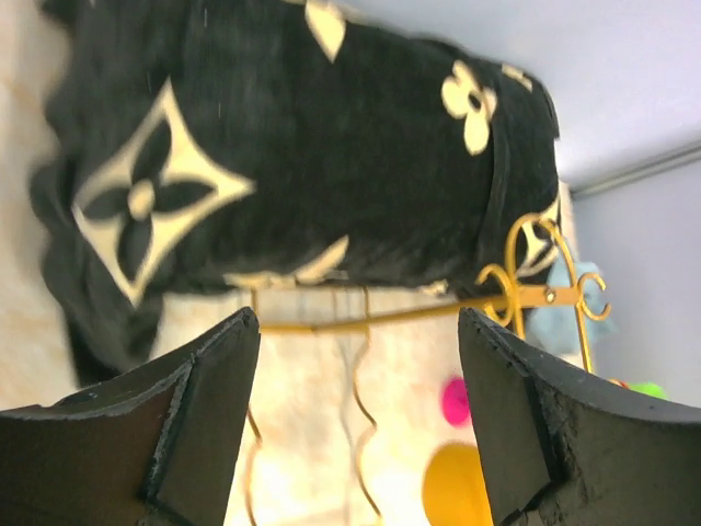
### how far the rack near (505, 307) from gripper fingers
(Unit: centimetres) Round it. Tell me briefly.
13 cm in a straight line.

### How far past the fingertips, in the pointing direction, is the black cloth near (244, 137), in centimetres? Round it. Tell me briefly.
About 21 cm.

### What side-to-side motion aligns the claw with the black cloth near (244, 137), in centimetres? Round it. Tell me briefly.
9 cm to the left, approximately.

